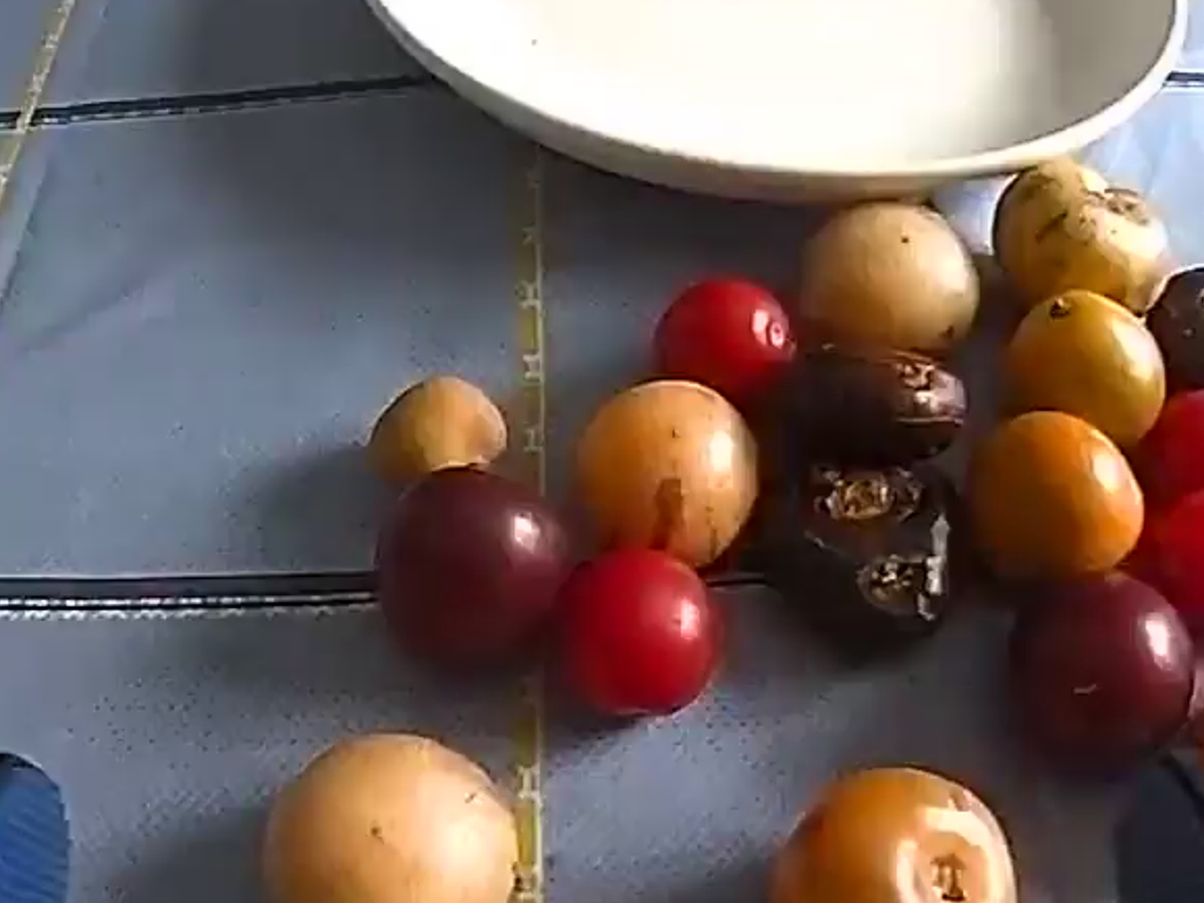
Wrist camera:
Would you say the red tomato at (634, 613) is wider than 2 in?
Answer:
no
